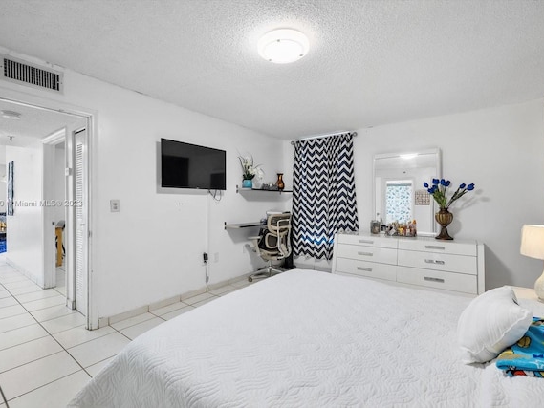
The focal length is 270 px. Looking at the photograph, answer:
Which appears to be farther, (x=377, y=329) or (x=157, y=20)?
(x=157, y=20)

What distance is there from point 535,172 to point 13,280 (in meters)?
6.95

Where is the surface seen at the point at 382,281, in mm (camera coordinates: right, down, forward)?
(1365, 956, 3373)

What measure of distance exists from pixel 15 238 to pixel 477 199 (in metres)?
6.98

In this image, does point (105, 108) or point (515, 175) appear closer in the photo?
point (105, 108)

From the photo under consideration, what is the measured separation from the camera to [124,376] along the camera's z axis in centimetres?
113

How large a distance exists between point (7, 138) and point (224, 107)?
331cm

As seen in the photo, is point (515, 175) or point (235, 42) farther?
point (515, 175)

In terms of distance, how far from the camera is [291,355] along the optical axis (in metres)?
1.08

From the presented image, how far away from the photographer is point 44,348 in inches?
85.0

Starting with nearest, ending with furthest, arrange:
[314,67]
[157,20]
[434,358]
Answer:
[434,358]
[157,20]
[314,67]

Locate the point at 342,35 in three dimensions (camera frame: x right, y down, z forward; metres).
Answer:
(0.48, -1.14, 1.84)

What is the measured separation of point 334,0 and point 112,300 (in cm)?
303

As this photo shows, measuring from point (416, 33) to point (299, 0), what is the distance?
34.2 inches

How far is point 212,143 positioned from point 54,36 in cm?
198

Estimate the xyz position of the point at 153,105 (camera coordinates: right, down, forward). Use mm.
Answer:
(-1300, -1077, 2931)

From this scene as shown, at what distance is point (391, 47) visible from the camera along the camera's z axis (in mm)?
1988

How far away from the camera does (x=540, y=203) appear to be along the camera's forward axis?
9.95ft

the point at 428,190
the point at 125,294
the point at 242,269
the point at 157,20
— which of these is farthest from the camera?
the point at 242,269

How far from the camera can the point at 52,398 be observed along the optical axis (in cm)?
162

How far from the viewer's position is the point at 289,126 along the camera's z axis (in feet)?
13.3

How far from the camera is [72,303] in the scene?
116 inches

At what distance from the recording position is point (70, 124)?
3.05 meters
